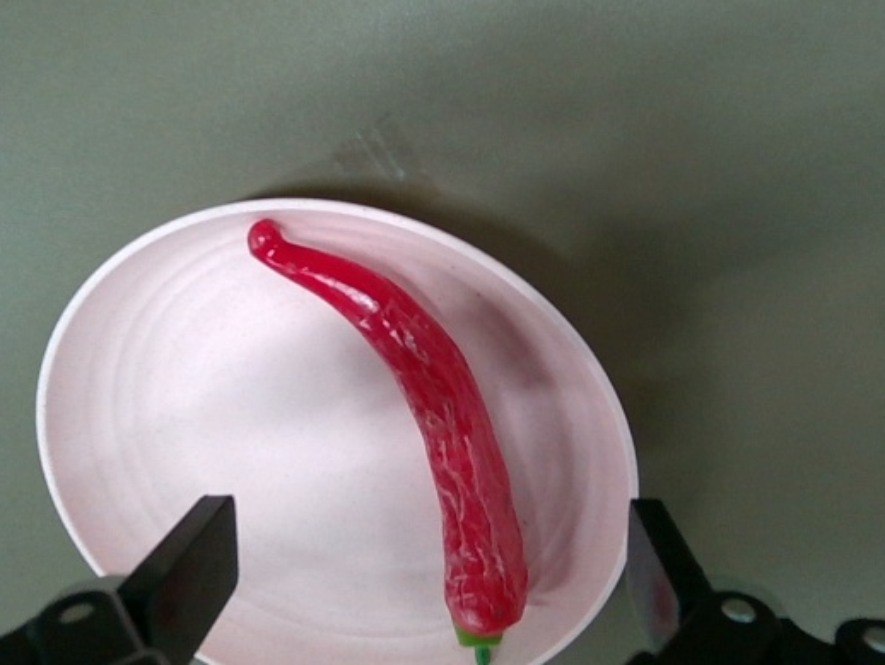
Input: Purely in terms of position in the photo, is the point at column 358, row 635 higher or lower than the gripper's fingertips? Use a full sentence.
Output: The point at column 358, row 635 is lower in the photo.
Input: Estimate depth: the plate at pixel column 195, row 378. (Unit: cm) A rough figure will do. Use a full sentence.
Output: Seen from the camera, the plate at pixel column 195, row 378 lies at a depth of 23 cm.
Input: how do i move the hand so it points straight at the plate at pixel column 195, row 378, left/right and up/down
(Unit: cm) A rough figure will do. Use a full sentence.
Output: Lining the jaws up with the plate at pixel column 195, row 378 requires a translation of 9 cm left and 2 cm up.
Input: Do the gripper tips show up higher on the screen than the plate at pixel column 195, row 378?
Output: No.
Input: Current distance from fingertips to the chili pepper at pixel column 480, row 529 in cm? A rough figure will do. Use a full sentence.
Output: Measured at the fingertips, my distance to the chili pepper at pixel column 480, row 529 is 5 cm.
